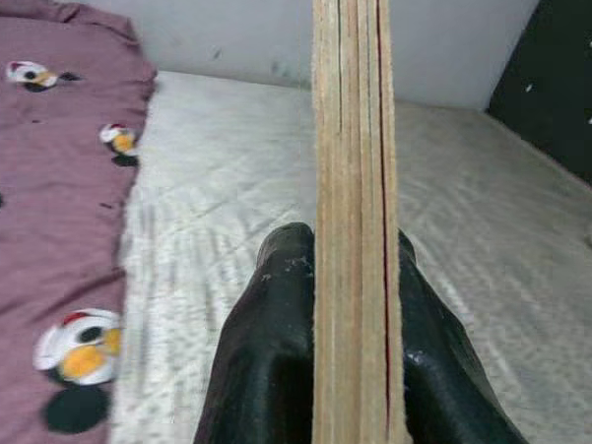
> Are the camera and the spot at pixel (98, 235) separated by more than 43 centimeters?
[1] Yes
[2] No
1
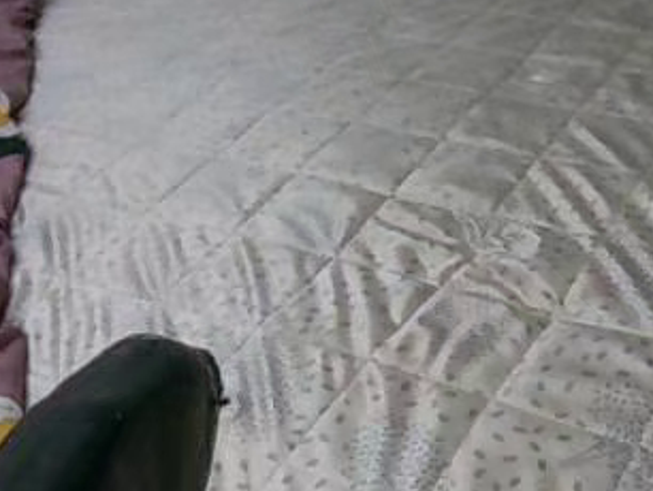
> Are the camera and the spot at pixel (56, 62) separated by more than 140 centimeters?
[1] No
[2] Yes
1
